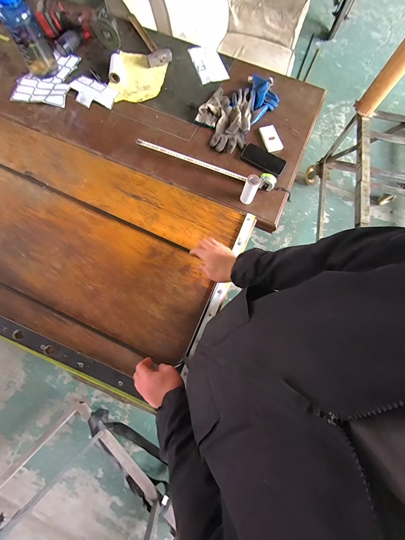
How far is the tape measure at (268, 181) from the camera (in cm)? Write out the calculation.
Endpoints: (268, 173), (268, 191)
True span ≈ 6.3 cm
Span in the image = 191 - 173 = 18 px
Focal length ≈ 230 px
Distance from the camera = focal length * true span / span in the image = 230 * 6.3 / 18 = 80.5 cm
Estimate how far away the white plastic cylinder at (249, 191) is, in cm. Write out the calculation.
Endpoints: (255, 174), (244, 204)
True span ≈ 10.2 cm
Span in the image = sqrt((255 - 244)^2 + (204 - 174)^2) = 32 px
Distance from the camera = focal length * true span / span in the image = 230 * 10.2 / 32 = 73.3 cm
